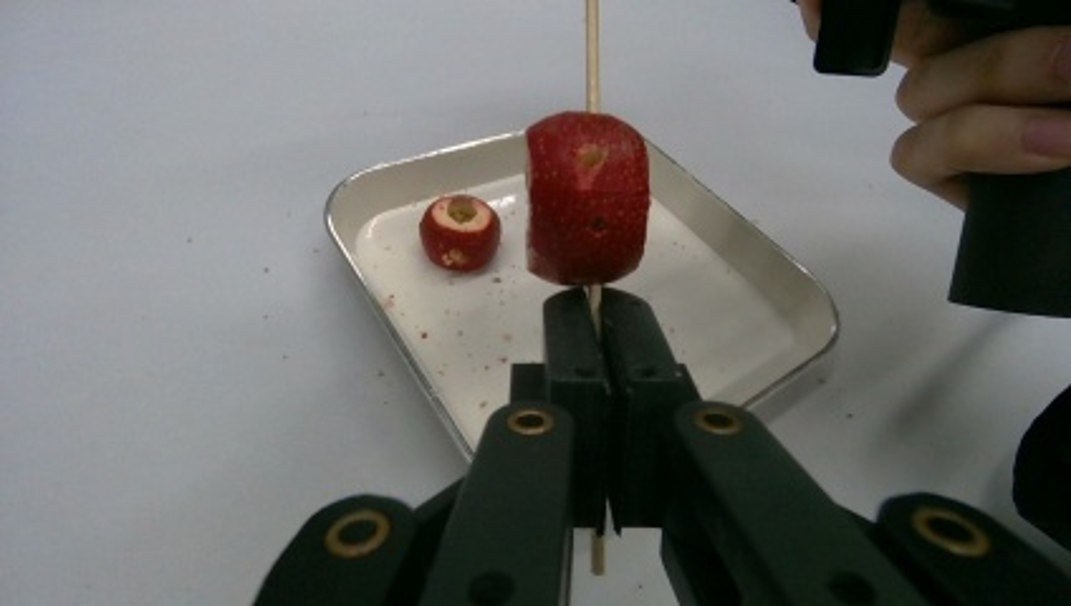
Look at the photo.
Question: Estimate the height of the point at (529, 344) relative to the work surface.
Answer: 0 mm

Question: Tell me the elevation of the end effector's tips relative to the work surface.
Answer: 64 mm

